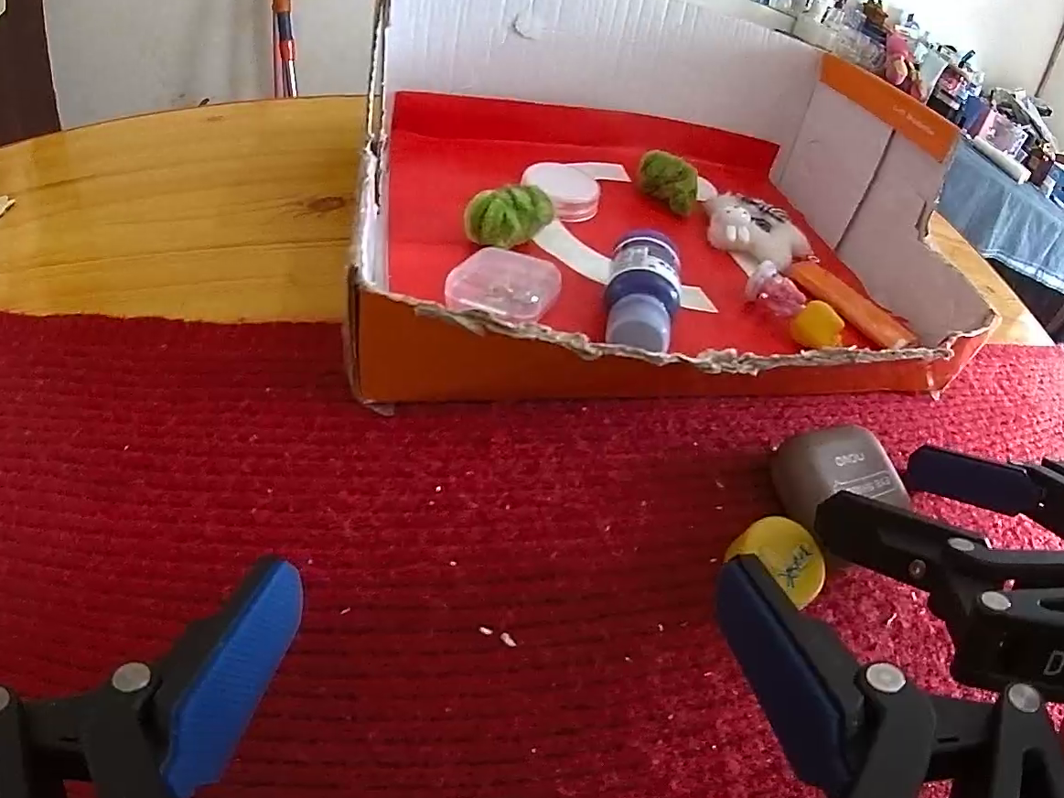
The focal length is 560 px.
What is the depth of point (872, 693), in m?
0.061
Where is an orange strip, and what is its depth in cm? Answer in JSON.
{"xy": [849, 80], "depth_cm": 25.4}
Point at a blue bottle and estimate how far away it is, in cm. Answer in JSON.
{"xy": [640, 298], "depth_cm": 17.6}
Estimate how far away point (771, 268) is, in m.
0.223
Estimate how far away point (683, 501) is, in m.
0.163
